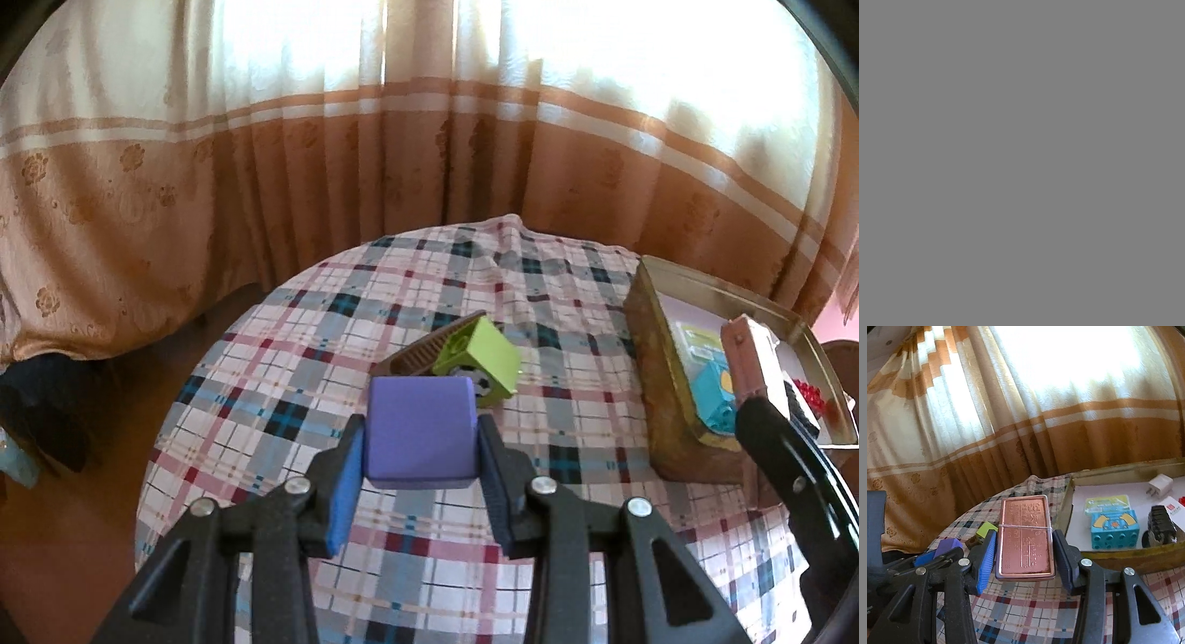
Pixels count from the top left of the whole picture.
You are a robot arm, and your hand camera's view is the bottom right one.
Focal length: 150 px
> Which has the larger depth value, the green card at pixel <1108, 503> or the gold tray at pixel <1115, 556>?
the green card
> the camera and the copper-coloured flat tin at pixel <1025, 534> less than 77 mm apart? Write 1 for yes and 0 for no.
0
> Determine the distance from the copper-coloured flat tin at pixel <1025, 534> to the gold tray at pixel <1115, 556>. Measure in mm. No need to be exact.
91 mm
> distance from camera to the point at <1051, 435>, in mm? No need to be exact.
554 mm
> Quick one: depth of the teal toy block at pixel <1115, 533>, in mm? No need to be exact.
147 mm
> please estimate depth for the purple block at pixel <948, 545>
Measure in mm. No need to be exact.
182 mm
> How far from the camera would you say the point at <923, 506> is, in mm? No need to be exact.
934 mm
> Which one's nearer, the point at <1131, 418> or the point at <1124, 573>?
the point at <1124, 573>
